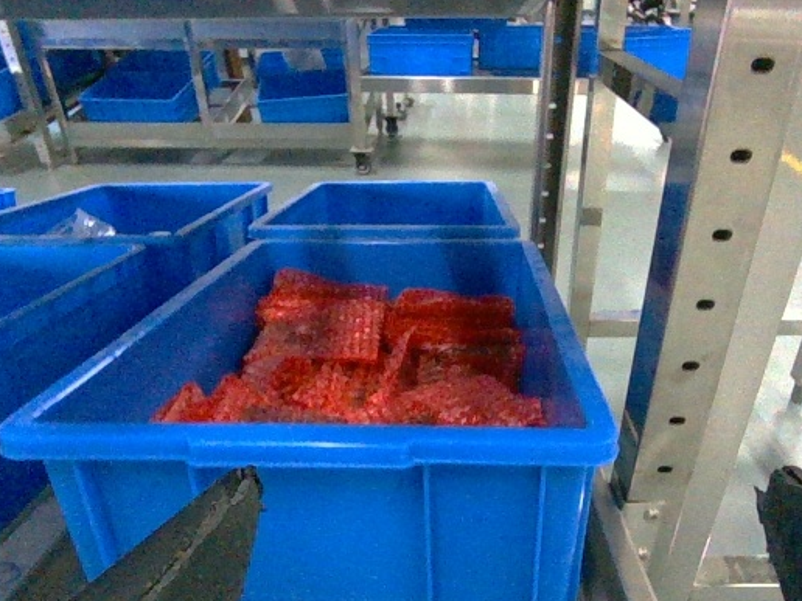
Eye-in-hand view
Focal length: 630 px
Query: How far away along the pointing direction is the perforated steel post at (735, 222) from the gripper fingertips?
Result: 300 mm
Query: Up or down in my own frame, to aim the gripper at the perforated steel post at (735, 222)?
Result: down
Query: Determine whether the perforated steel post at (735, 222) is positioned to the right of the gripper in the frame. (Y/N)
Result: Y
